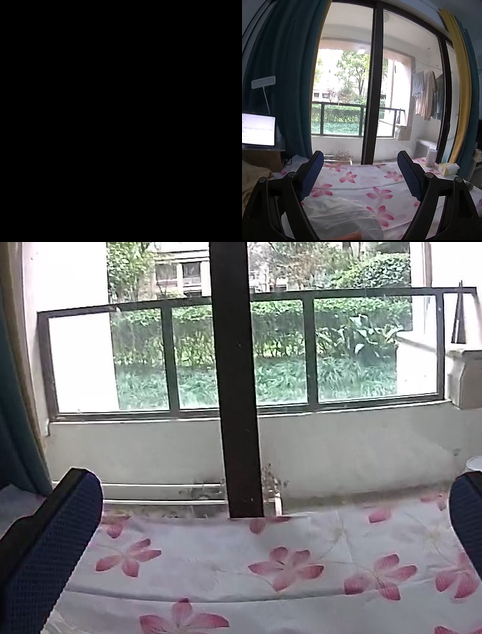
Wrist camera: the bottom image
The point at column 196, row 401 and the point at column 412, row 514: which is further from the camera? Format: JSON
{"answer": "point at column 196, row 401"}
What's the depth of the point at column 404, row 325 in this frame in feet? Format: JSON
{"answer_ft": 6.6}
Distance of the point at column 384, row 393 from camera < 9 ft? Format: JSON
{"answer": true}
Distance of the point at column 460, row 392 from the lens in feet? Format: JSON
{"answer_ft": 6.5}
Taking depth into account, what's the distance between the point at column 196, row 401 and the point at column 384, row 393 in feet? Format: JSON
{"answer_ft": 3.3}
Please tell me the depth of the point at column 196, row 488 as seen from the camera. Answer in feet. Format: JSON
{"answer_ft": 7.2}
